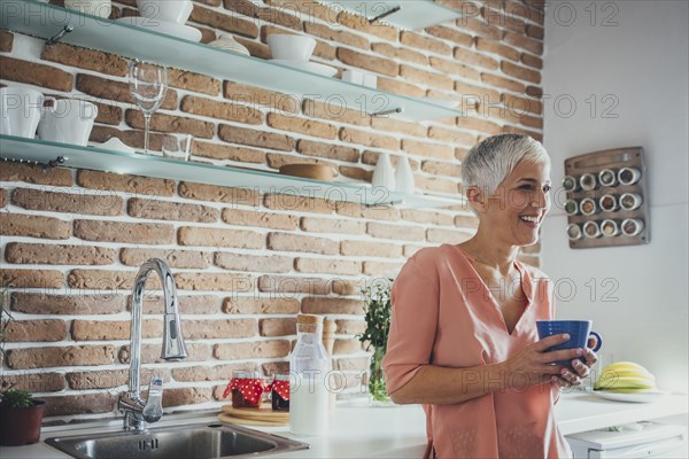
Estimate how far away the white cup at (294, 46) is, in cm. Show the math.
Edge pixels: (266, 40), (316, 44)
Real size ≈ 15.9 cm
Size in pixels = √((316 − 266)² + (44 − 40)²) = 50 px
Focal length ≈ 750 px
Distance = focal length × real size ÷ size in pixels = 750 × 15.9 ÷ 50 = 238.5 cm
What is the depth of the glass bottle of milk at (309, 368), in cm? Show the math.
Edge pixels: (309, 314), (309, 436)
Real size ≈ 33.7 cm
Size in pixels = 436 − 314 = 122 px
Distance = focal length × real size ÷ size in pixels = 750 × 33.7 ÷ 122 = 207.2 cm
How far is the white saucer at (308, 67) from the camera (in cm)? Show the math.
Edge pixels: (272, 58), (336, 74)
Real size ≈ 20.8 cm
Size in pixels = √((336 − 272)² + (74 − 58)²) = 66 px
Distance = focal length × real size ÷ size in pixels = 750 × 20.8 ÷ 66 = 236.4 cm
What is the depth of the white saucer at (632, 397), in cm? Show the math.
Edge pixels: (594, 395), (663, 396)
Real size ≈ 24.5 cm
Size in pixels = √((663 − 594)² + (396 − 395)²) = 69 px
Distance = focal length × real size ÷ size in pixels = 750 × 24.5 ÷ 69 = 266.3 cm
